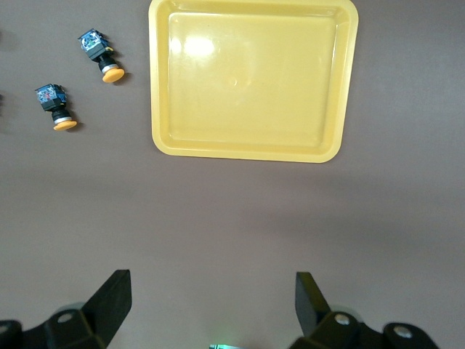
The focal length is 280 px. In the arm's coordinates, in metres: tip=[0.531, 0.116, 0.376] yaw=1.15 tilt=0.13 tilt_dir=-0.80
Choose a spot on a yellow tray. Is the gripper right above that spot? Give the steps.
Yellow tray: at (254, 149)
Going straight down, the gripper lands at: (236, 160)
Offset right in the picture ≈ 0.034 m
Offset up in the picture ≈ 0.021 m
Picture right, in the arm's axes = (cos(yaw), sin(yaw)) = (cos(1.15), sin(1.15)) = (0.408, 0.913)
Picture up, in the arm's axes = (-sin(yaw), cos(yaw)) = (-0.913, 0.408)
Move = offset right · picture right + offset up · picture up = 0.034 · (0.408, 0.913) + 0.021 · (-0.913, 0.408) = (-0.005, 0.040) m
New position = tip + move = (0.531, 0.116) + (-0.005, 0.040) = (0.526, 0.156) m
Length of the move = √((-0.005)² + 0.040²) = 0.040 m
Lined up (within 0.02 m)? 0.040 ≥ 0.02, so no
